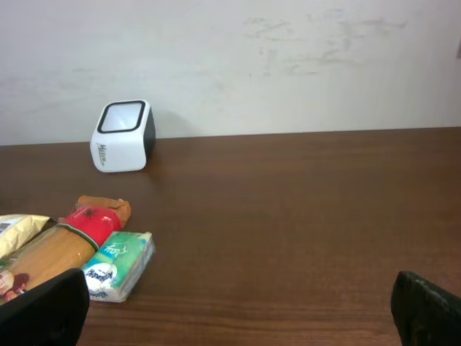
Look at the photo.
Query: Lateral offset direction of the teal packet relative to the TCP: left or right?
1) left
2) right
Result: 1)
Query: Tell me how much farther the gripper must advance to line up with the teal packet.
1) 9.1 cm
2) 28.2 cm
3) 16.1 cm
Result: 3)
